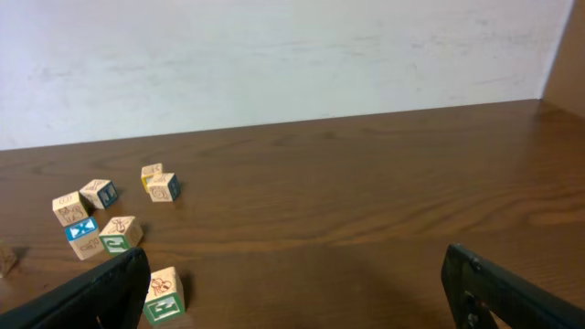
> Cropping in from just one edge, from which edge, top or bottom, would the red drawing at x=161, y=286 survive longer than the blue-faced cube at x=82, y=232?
top
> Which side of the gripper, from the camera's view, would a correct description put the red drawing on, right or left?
left
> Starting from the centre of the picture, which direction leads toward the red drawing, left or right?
left
